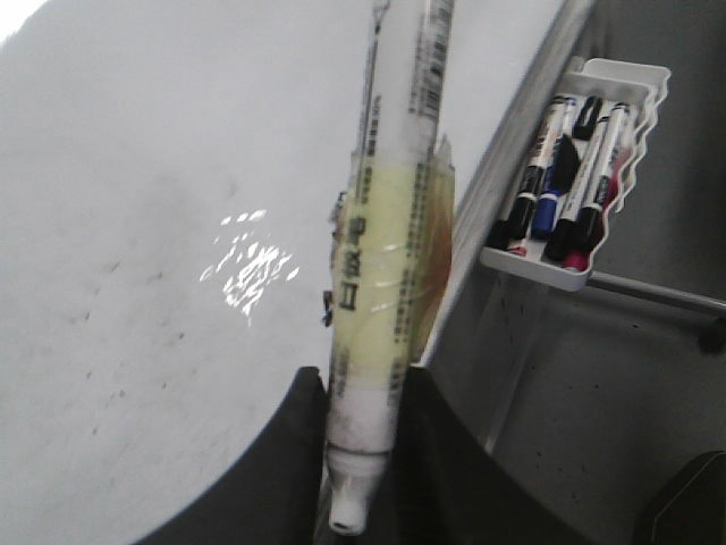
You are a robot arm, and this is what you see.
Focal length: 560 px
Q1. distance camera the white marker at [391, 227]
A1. I'd estimate 11.1 centimetres.

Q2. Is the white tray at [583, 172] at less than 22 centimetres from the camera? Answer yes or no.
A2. No

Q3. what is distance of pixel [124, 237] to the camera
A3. About 20.5 centimetres from the camera.

